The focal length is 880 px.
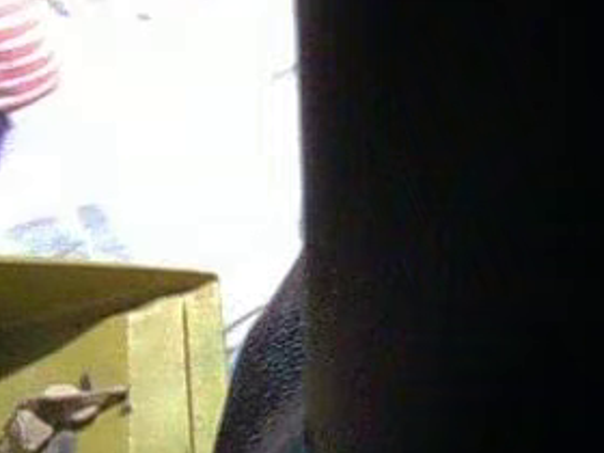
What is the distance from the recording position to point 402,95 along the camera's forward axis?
0.060m

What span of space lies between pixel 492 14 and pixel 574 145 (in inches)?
0.41

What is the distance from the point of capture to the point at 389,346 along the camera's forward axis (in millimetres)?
71

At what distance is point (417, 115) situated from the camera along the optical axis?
6.0 cm

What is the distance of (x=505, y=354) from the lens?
0.218 ft

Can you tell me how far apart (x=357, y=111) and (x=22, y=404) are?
79.2 cm

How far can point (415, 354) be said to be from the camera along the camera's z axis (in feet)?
0.229

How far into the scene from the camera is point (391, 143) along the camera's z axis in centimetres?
6.2

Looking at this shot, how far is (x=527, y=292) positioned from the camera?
63mm

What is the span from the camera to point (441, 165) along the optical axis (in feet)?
0.199

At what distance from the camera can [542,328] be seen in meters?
0.064

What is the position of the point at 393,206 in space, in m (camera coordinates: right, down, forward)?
(0.007, -0.002, 0.065)

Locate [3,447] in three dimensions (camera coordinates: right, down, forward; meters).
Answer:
(-0.242, 0.177, 0.780)

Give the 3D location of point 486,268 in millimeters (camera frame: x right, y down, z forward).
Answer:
(13, 3, 63)
